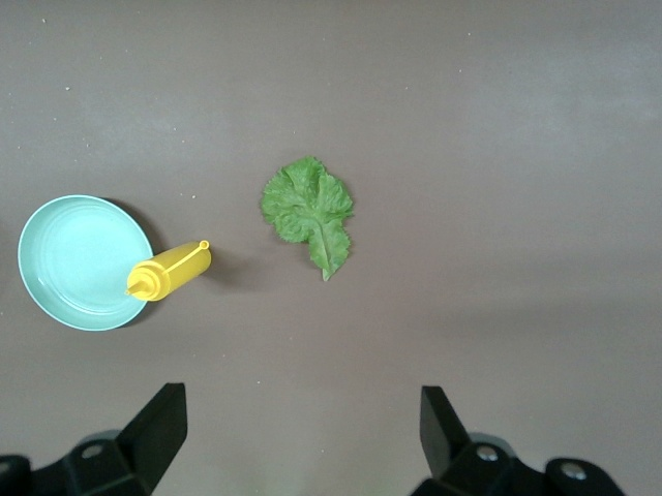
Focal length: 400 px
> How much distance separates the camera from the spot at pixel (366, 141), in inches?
21.4 inches
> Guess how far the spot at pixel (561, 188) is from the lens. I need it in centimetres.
54.3 centimetres
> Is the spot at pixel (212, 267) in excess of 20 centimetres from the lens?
yes
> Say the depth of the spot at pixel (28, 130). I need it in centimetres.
55.8 centimetres
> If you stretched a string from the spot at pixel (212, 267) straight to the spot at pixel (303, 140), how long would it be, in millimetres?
224 millimetres
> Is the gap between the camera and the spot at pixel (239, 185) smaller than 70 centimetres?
yes
